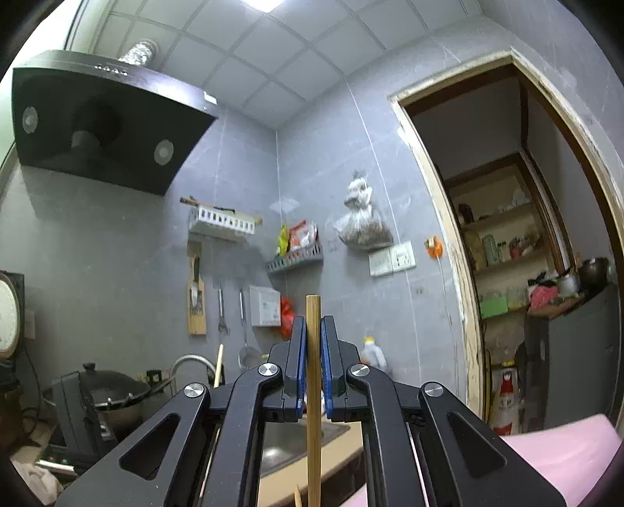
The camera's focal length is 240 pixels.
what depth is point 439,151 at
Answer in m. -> Approximately 1.701 m
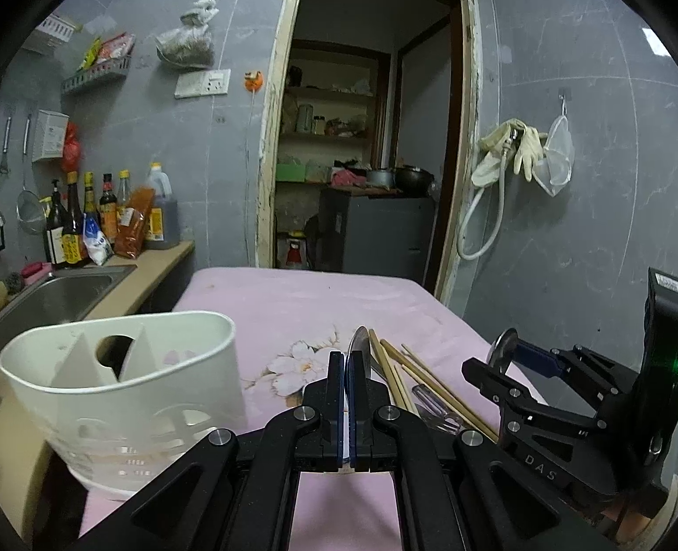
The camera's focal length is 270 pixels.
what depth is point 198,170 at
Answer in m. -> Approximately 0.685 m
